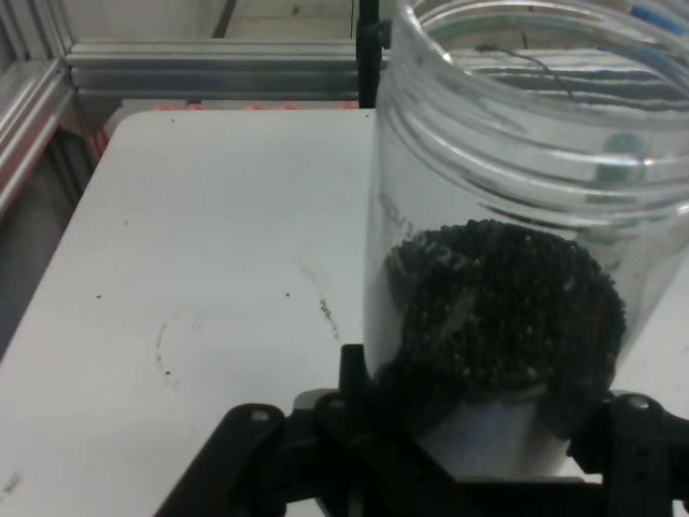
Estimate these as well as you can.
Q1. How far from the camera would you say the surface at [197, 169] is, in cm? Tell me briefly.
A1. Roughly 59.4 centimeters.

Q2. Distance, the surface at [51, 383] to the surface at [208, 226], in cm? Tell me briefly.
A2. Close to 17.2 centimeters.

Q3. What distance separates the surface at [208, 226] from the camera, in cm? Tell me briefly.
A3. Somewhere near 53.5 centimeters.

